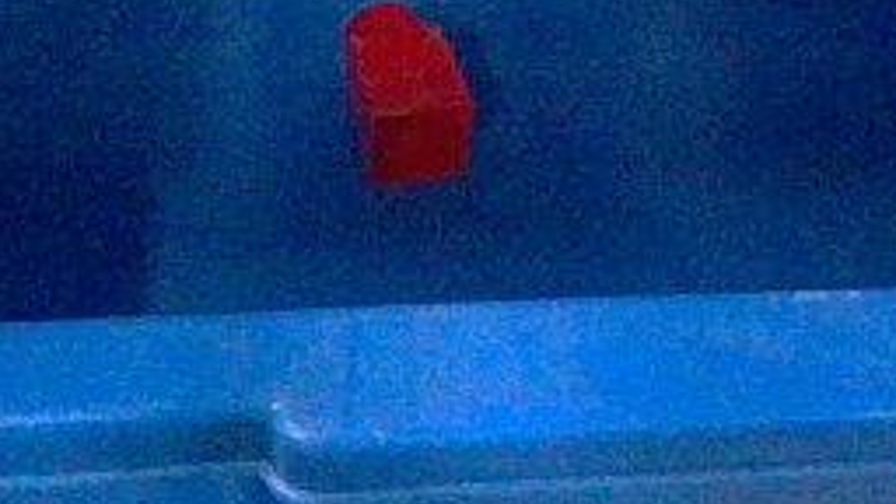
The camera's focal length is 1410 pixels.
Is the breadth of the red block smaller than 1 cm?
nope
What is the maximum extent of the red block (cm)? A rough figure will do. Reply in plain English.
Looks like 6 cm.
